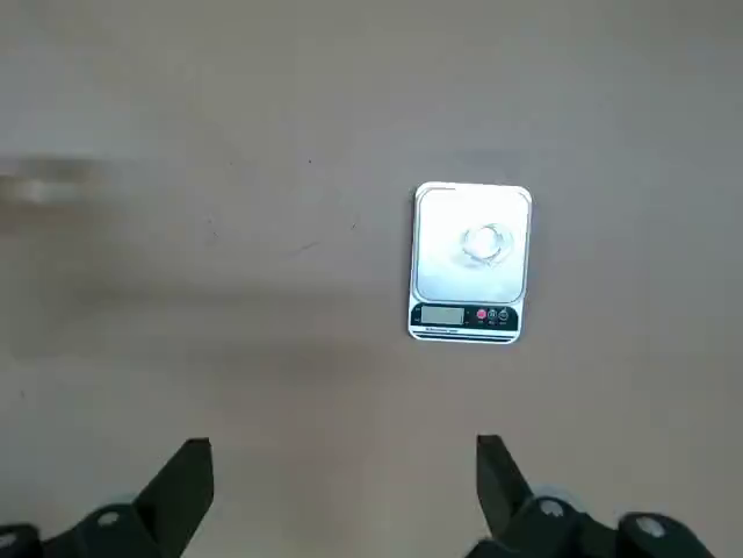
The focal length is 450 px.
To touch the measuring cup, the robot must shift its gripper 0.151 m to the right, 0.054 m up and 0.418 m forward.
For the TCP to aim directly at the white electronic scale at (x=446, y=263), the required in-plane correction is 0.100 m to the right and 0.029 m up.
The along-axis distance from the fingertips to the white electronic scale works out to 0.419 m.
